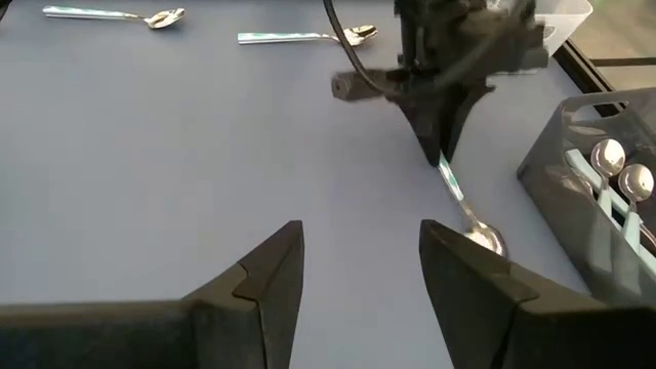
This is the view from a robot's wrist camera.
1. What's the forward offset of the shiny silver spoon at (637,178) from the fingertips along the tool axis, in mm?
204
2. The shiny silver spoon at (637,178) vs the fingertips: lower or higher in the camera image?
higher
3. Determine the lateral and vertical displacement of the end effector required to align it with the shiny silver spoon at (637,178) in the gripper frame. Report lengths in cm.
28.5 to the right, then 5.0 down
